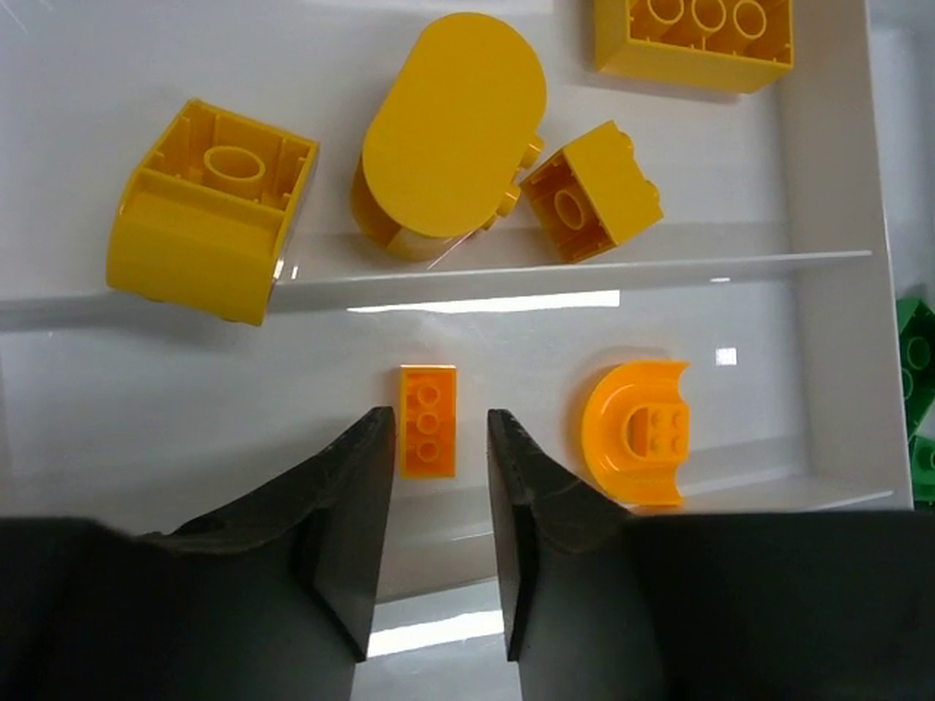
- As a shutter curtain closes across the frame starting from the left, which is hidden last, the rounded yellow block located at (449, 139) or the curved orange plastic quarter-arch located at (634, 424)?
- The curved orange plastic quarter-arch
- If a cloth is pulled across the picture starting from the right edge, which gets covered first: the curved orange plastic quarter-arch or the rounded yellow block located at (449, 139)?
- The curved orange plastic quarter-arch
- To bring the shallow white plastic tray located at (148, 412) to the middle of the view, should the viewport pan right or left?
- Left
